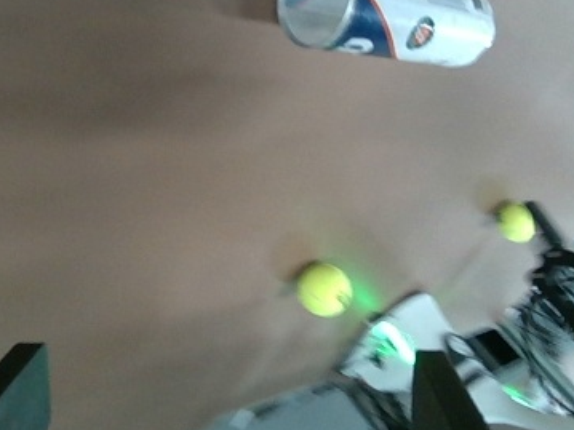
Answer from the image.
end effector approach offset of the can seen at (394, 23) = 31.8 cm.
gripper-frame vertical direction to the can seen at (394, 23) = Up.
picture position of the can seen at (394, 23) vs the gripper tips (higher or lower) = Higher.
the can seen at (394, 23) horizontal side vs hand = Right.
